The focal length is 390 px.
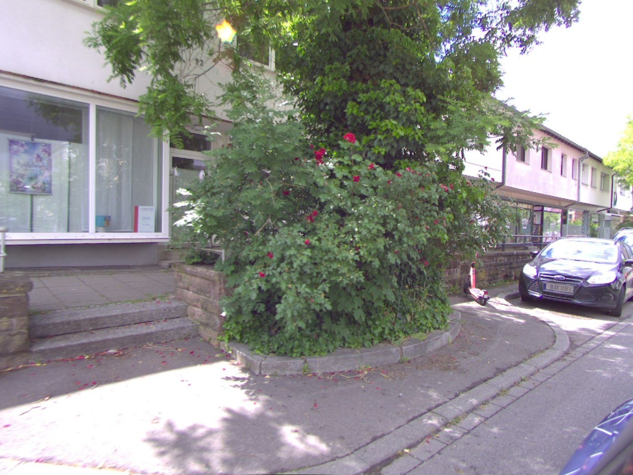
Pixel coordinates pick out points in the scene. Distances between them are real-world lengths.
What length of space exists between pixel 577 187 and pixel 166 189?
26579mm

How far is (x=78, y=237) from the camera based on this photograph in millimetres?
6333

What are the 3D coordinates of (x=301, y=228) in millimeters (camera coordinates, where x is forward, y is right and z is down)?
(3687, -143, -77)

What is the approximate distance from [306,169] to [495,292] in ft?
22.5

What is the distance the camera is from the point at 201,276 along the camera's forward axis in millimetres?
4590

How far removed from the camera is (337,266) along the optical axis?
3612 mm

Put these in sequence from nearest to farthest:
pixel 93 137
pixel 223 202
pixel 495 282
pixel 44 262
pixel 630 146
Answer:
pixel 223 202 → pixel 44 262 → pixel 93 137 → pixel 495 282 → pixel 630 146

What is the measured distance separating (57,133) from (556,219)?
27932mm

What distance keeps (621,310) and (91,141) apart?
10304 mm

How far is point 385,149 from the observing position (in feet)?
15.0

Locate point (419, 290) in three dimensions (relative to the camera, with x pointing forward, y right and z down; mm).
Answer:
(5671, 1452, 716)

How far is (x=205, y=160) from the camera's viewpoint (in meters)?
3.59

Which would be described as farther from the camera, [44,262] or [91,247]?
[91,247]

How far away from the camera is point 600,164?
29.3 metres

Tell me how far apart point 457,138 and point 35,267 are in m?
6.76

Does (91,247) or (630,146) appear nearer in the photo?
(91,247)

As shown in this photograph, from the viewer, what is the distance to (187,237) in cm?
452

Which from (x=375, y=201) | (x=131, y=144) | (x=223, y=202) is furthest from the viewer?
(x=131, y=144)

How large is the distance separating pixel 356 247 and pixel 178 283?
2.52 m

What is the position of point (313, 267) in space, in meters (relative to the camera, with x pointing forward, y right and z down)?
(3.66, -0.04, 0.27)

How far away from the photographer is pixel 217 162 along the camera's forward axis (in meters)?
3.65

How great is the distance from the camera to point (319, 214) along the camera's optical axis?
451 centimetres

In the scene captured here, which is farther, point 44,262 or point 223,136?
point 44,262
